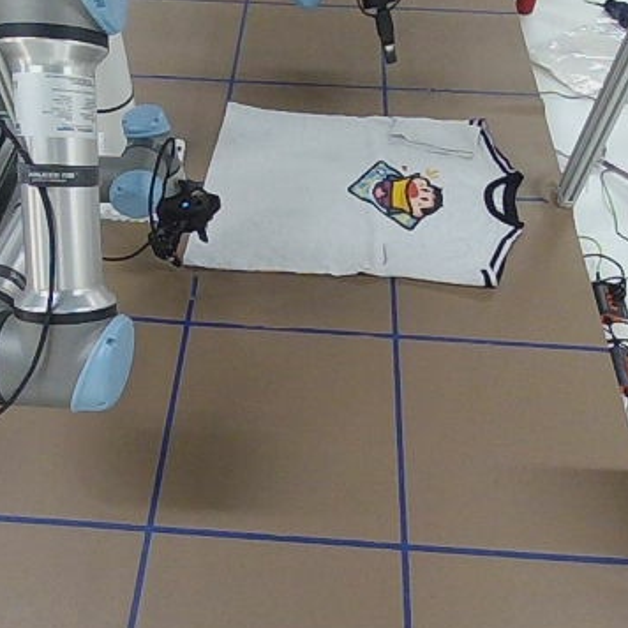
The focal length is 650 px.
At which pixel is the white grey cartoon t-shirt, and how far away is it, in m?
(286, 189), 1.466 m
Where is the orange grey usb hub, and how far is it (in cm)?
(611, 299), 138.0 cm
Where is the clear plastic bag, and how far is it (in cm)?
(583, 55), 196.9 cm
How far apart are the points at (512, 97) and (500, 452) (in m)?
1.01
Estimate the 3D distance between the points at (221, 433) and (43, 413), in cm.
31.6
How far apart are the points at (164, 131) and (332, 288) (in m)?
0.44
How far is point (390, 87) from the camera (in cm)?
170.3
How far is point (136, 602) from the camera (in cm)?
95.9
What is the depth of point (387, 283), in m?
1.31
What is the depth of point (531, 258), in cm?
135.4
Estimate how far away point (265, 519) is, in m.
1.03
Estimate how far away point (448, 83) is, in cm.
171.2
